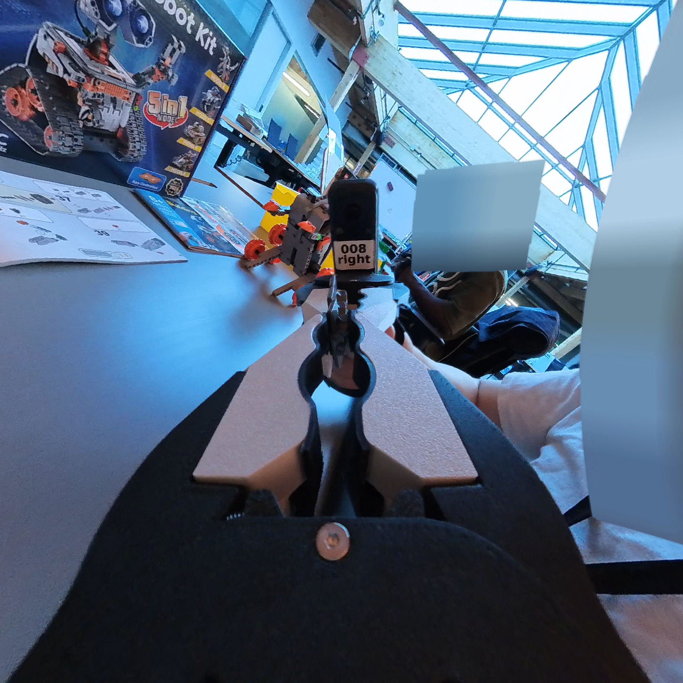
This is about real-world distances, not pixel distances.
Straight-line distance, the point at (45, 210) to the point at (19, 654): 31 cm.
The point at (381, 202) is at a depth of 386 cm.
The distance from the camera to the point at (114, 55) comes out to 28 cm.
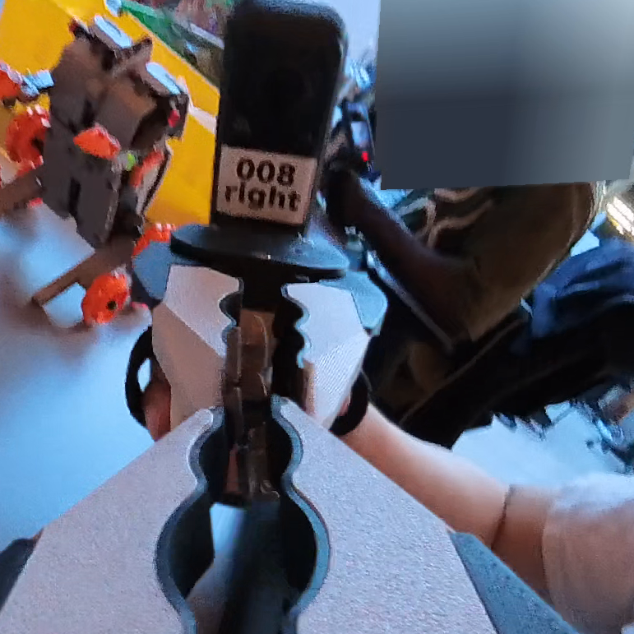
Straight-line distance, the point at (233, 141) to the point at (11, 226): 27 cm.
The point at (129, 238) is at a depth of 47 cm.
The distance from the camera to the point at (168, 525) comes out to 9 cm.
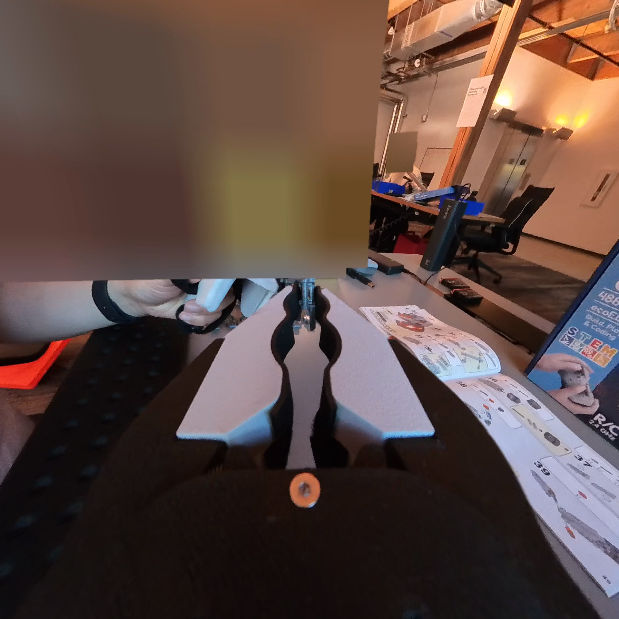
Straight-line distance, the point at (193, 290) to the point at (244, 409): 16 cm.
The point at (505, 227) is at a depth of 257 cm.
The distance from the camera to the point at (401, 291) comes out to 56 cm.
